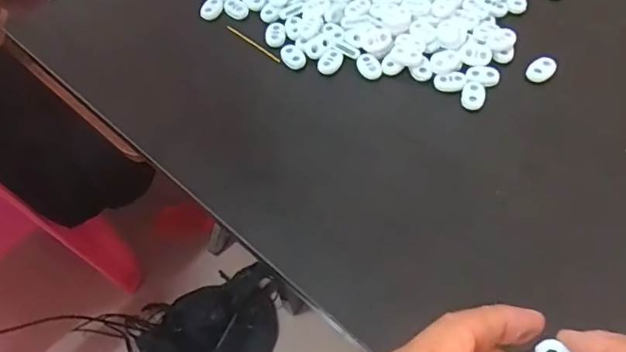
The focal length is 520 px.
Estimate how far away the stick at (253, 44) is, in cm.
39.7
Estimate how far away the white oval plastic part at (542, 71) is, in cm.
36.6
